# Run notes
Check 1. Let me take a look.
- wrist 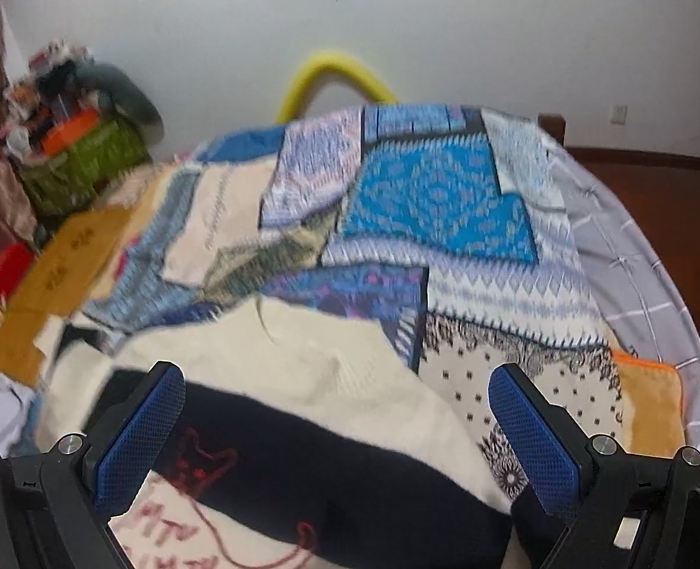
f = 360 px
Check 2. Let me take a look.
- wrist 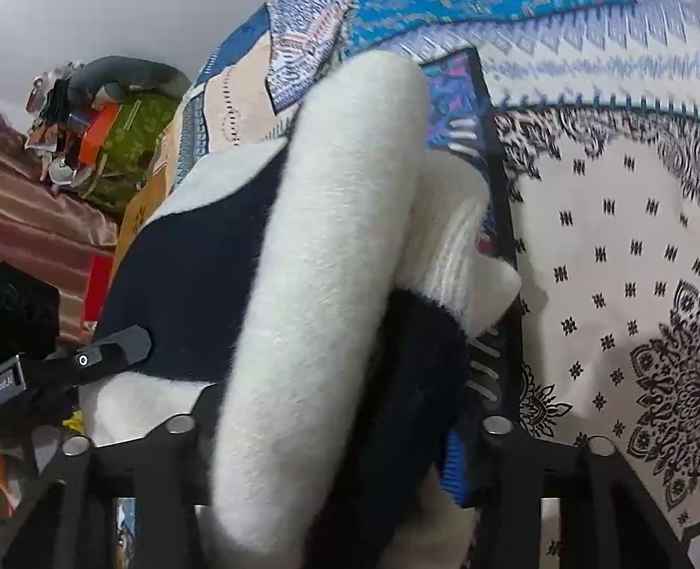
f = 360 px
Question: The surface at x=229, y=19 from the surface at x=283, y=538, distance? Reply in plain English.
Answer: 63.1 inches

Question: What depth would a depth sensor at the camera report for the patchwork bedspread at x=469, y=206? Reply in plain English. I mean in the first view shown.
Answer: Approximately 19.3 inches.

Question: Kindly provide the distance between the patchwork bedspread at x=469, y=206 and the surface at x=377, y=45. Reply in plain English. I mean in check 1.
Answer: Somewhere around 41.4 inches.

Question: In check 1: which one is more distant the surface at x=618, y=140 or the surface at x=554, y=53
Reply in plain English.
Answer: That's the surface at x=618, y=140.

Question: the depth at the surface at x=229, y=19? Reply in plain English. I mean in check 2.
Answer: Somewhere near 44.0 inches.

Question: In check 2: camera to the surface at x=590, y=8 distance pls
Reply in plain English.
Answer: Approximately 6.2 inches.

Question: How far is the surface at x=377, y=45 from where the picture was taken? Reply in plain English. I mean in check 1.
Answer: The camera is 46.1 inches from the surface at x=377, y=45.

